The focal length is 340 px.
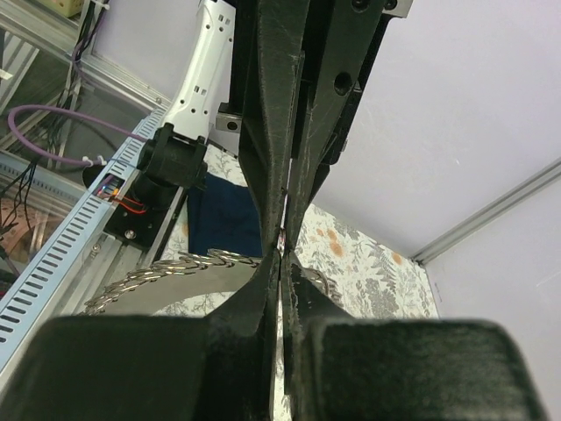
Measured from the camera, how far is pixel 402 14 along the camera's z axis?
0.516 feet

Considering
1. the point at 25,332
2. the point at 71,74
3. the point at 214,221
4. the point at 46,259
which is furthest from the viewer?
the point at 71,74

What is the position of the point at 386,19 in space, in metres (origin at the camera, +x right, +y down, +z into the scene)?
(0.048, -0.091, 0.158)

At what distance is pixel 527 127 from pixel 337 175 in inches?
17.17

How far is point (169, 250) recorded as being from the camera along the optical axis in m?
0.536

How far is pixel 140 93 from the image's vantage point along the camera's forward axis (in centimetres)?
72.2

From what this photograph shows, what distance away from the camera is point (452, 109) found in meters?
0.746

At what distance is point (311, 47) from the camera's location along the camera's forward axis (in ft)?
0.501

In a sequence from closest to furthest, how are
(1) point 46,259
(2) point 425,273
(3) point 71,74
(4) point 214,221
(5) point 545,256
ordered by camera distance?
(1) point 46,259 → (4) point 214,221 → (3) point 71,74 → (5) point 545,256 → (2) point 425,273

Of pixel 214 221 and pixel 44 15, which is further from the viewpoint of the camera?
pixel 44 15

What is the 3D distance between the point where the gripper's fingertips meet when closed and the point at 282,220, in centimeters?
1.8

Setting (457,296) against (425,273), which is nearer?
(457,296)

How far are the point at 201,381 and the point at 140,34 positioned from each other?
802mm

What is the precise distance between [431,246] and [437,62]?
53.9 cm

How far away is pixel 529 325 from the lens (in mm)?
717

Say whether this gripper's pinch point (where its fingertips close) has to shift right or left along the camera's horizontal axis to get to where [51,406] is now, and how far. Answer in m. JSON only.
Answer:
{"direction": "left", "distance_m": 0.019}

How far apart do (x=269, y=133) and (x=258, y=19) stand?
0.046m

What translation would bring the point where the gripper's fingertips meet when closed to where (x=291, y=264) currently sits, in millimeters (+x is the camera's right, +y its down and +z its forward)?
(3, -1, -27)

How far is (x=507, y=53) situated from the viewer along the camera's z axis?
2.180 feet

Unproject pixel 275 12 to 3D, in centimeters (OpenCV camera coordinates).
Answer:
(-0.3, -8.2, 13.9)

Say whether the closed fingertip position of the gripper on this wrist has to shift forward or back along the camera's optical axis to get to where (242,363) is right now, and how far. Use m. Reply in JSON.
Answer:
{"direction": "back", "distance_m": 0.104}

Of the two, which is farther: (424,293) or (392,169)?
(424,293)

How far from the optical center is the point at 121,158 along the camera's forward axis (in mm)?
586

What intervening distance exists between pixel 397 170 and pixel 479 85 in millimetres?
253

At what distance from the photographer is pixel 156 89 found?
75.5cm

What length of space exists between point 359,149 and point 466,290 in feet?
1.515

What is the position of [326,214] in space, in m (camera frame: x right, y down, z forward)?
(0.108, 0.000, 0.866)
